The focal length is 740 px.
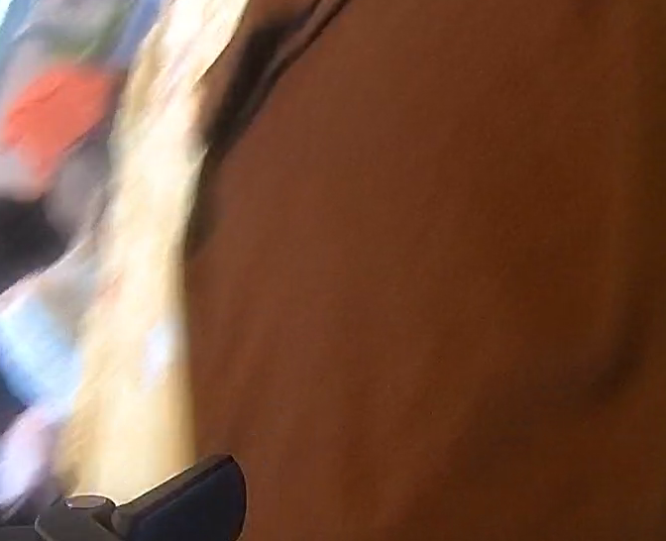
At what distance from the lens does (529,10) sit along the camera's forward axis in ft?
0.800

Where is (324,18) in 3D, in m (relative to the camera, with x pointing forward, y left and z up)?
(0.424, 0.009, 0.149)

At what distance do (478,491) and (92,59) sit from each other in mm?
2783

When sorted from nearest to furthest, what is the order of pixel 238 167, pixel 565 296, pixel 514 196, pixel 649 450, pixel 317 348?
pixel 649 450 < pixel 565 296 < pixel 514 196 < pixel 317 348 < pixel 238 167

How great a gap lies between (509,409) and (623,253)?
0.055 m

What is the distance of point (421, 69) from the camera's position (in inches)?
12.08

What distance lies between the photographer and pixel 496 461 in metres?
0.200

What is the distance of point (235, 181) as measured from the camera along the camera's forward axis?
0.505m

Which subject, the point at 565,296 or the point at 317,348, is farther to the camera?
the point at 317,348

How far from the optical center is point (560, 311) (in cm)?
19.4

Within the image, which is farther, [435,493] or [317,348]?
[317,348]

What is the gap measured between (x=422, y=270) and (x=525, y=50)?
0.282ft

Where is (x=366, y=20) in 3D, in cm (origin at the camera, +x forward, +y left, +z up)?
(37.9, -1.4, 13.3)

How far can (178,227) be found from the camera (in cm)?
65.0

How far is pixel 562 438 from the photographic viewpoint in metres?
0.182

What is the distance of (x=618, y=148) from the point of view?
0.617 ft

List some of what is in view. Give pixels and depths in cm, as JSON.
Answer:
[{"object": "sweater", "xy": [460, 220], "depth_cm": 25.1}]

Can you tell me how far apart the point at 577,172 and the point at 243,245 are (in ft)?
0.937
